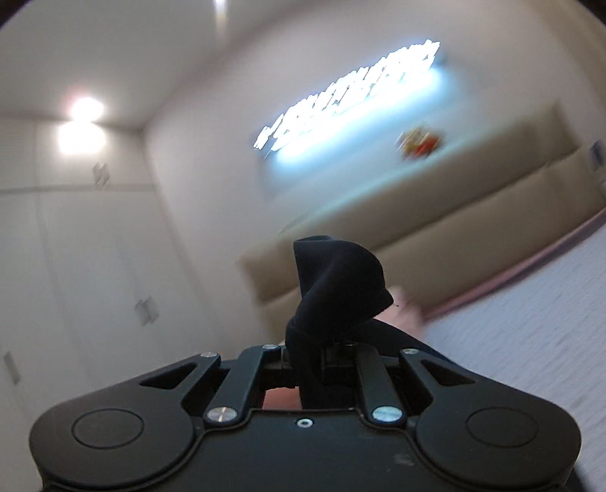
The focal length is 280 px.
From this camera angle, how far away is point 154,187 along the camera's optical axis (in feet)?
5.76

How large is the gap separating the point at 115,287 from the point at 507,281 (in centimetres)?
183.2

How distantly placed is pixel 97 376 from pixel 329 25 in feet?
7.32

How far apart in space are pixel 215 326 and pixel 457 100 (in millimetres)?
1965

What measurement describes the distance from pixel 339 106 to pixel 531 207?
104.0 centimetres

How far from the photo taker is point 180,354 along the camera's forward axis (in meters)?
1.43

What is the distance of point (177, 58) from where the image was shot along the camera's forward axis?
133.5cm

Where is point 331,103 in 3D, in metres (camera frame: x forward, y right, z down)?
(1.260, 0.123, -0.819)

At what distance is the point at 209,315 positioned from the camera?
1.75m

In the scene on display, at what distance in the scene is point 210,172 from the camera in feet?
5.31

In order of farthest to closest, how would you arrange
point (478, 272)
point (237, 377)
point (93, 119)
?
1. point (93, 119)
2. point (478, 272)
3. point (237, 377)

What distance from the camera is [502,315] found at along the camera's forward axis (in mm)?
769

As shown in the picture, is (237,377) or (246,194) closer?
(237,377)

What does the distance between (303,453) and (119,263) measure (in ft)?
5.33

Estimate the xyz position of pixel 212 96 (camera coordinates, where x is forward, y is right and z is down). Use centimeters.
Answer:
(153.8, -61.7, -111.1)

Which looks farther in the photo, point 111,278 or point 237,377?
point 111,278

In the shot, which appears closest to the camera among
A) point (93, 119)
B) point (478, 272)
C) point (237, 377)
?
point (237, 377)

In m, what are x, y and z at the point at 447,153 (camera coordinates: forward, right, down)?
(1.072, 0.623, -0.498)

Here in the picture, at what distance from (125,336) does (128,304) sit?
17.6 cm

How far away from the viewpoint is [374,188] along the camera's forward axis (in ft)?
3.89

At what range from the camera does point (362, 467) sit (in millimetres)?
41

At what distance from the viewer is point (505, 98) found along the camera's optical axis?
1032 mm

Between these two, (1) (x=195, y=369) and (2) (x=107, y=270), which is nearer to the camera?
(1) (x=195, y=369)
